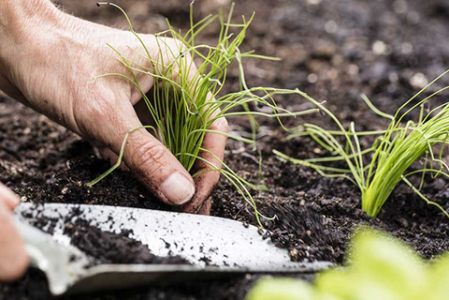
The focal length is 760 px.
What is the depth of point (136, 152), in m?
0.47
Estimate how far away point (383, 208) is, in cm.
56.3
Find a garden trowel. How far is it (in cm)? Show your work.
Location: (161, 240)
Edge pixels: (26, 243), (329, 265)
Size in pixels = √((329 - 26)² + (265 - 243)²) = 304 px
Actual size ≈ 17.5 cm
Depth = focal length · actual size / size in pixels = 760 · 17.5 / 304 = 43.8 cm
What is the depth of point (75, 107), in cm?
48.8
